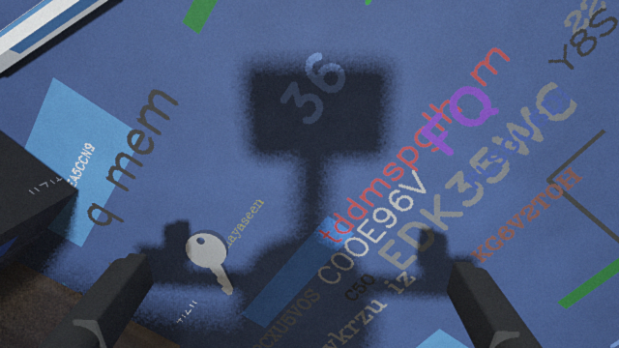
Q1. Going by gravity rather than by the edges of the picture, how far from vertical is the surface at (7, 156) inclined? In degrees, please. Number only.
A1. 0

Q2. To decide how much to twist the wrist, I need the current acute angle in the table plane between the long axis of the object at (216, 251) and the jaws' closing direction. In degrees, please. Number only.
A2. 53

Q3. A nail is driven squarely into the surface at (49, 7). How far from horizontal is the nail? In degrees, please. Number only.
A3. 90

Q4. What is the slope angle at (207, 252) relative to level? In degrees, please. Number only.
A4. 0

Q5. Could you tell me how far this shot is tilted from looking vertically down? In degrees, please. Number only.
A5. 21

